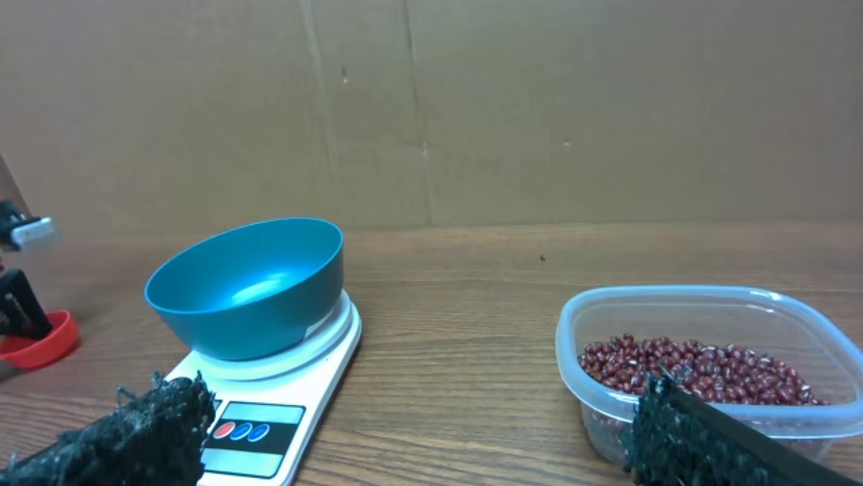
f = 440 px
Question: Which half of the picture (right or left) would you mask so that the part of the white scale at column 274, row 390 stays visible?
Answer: right

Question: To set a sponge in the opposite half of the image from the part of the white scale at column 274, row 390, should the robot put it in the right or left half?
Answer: right

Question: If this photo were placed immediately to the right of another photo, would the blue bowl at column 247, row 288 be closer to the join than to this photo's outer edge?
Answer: yes

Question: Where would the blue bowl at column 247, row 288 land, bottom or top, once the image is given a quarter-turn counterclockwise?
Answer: bottom

